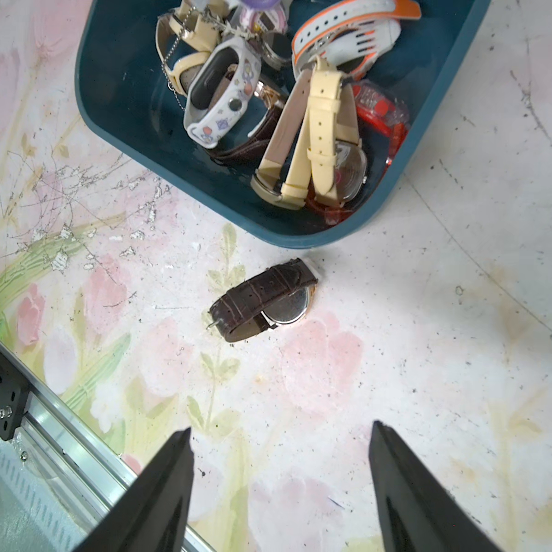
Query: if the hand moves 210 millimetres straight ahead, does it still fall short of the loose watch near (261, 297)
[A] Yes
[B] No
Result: [B] No
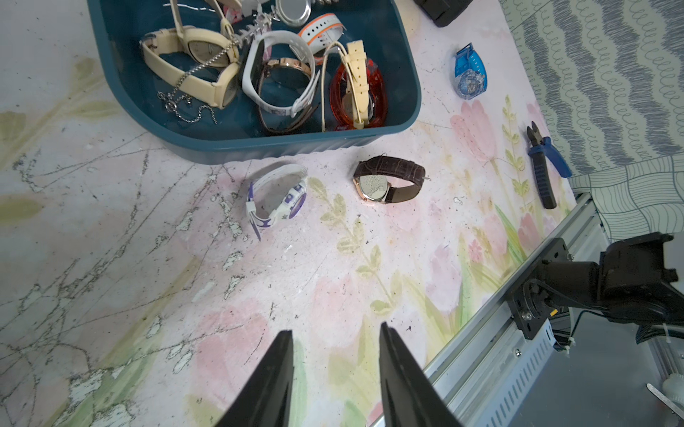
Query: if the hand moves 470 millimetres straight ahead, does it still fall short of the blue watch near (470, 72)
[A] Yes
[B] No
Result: [B] No
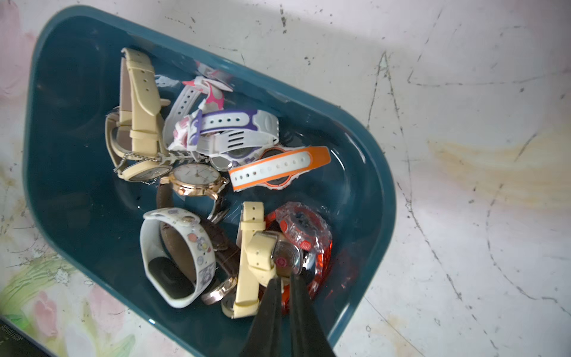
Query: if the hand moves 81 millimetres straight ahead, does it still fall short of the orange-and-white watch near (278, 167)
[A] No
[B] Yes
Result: [A] No
